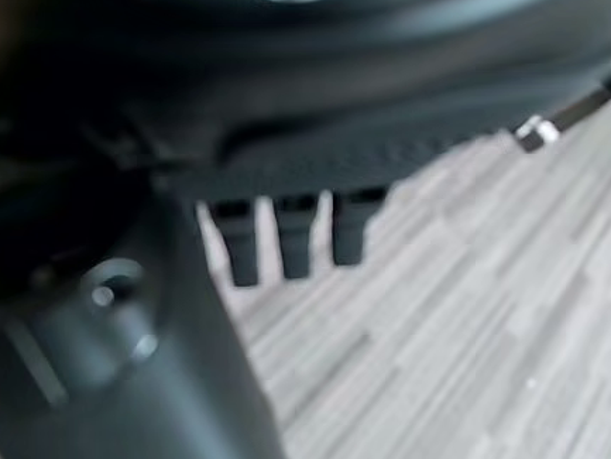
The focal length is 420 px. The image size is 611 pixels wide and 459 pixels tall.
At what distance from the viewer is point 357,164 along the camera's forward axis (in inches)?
2.78

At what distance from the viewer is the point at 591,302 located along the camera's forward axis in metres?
0.773

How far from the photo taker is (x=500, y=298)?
70.4 centimetres

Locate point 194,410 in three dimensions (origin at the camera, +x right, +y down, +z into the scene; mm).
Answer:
(-16, 27, 62)

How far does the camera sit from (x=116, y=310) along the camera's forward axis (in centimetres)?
5.5

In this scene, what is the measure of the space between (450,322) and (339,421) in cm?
23.4

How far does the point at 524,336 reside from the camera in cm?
69.3

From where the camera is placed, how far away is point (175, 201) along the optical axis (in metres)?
0.067

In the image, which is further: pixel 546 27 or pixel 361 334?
pixel 361 334

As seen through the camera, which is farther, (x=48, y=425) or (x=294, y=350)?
(x=294, y=350)

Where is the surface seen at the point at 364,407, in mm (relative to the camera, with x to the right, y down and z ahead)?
(78, 235, 561)

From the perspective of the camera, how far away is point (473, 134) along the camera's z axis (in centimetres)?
6.4

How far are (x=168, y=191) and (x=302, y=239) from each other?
0.077 meters

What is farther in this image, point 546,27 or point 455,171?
point 455,171

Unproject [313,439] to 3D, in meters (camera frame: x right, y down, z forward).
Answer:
(0.010, 0.262, 0.526)

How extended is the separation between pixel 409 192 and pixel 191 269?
679 millimetres

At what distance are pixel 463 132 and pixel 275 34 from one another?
3.1 cm

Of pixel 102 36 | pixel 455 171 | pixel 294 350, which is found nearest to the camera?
pixel 102 36

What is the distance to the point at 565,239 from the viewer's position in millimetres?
809

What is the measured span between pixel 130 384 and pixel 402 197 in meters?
0.679

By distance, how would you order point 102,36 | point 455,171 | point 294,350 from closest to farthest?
point 102,36 → point 294,350 → point 455,171

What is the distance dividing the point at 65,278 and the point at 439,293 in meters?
0.665

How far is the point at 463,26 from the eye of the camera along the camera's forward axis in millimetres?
48
